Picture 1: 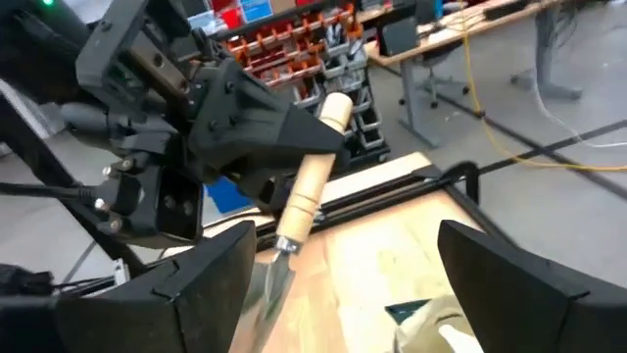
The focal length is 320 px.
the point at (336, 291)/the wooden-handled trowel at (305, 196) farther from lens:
the point at (336, 291)
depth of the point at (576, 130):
214.6 cm
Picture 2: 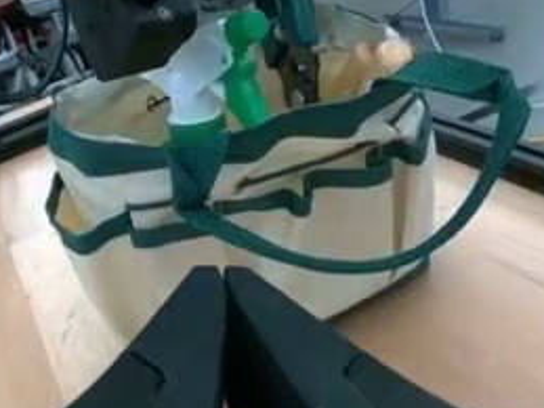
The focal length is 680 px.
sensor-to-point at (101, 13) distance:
27.0 cm
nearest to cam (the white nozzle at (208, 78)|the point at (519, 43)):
the white nozzle at (208, 78)
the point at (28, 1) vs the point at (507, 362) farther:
the point at (28, 1)
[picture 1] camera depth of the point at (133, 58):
13.6 cm
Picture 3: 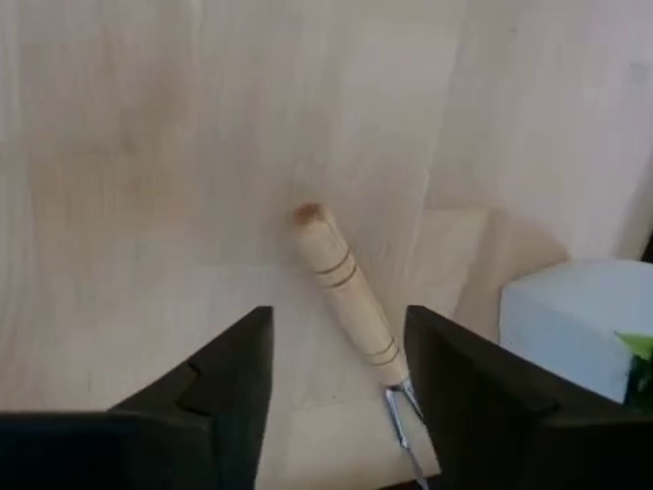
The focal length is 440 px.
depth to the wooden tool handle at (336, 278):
17.5 cm
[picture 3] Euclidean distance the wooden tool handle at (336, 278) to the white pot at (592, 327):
9.6 cm
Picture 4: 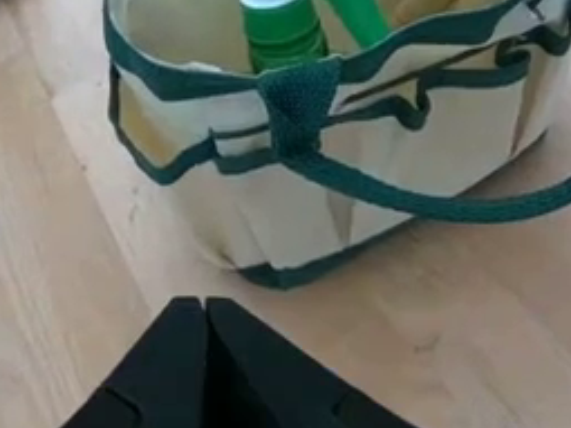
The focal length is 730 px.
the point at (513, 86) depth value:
29.2 cm
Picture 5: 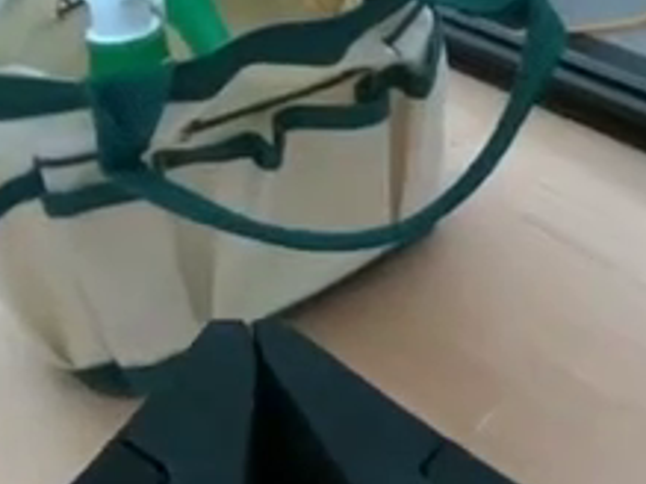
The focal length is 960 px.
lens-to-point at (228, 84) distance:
28.6 cm
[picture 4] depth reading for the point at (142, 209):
42.2 cm
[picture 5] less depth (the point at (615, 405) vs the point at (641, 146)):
the point at (615, 405)
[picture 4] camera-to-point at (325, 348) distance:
33.7 cm
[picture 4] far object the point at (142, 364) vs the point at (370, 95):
the point at (370, 95)
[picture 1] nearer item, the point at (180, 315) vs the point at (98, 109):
the point at (180, 315)
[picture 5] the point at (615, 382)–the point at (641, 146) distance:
13.5 cm
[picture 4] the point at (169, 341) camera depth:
8.6 cm
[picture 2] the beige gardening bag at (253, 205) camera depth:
29.6 cm
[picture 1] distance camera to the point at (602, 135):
204.3 cm
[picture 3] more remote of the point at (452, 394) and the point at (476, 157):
the point at (476, 157)
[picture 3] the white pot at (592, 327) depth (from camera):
16.9 cm
